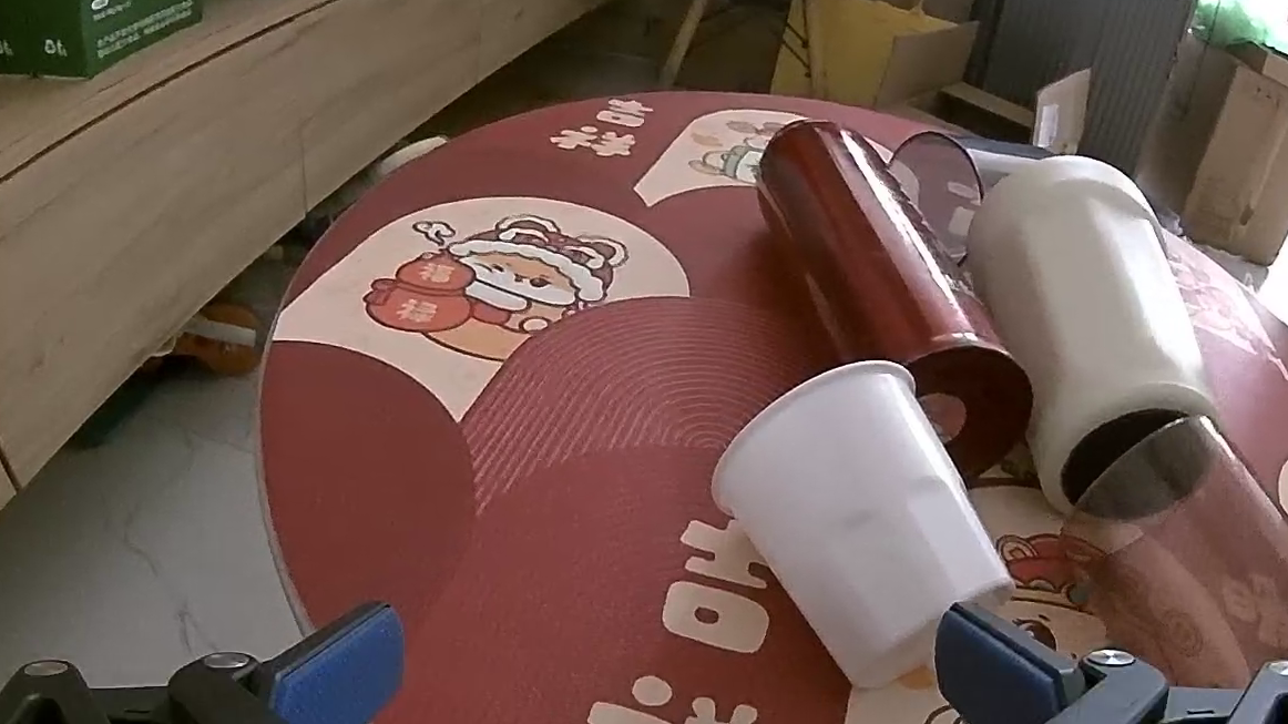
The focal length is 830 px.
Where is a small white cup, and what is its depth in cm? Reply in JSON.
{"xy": [858, 515], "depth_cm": 19.0}
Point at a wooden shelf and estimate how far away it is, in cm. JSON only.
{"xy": [159, 104], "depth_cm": 52.8}
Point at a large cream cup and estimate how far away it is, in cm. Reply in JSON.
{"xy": [1083, 306], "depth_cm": 25.9}
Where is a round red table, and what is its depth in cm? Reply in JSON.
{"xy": [500, 527], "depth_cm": 23.5}
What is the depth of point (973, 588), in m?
0.179
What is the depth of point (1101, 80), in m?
1.461
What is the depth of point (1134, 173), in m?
1.584
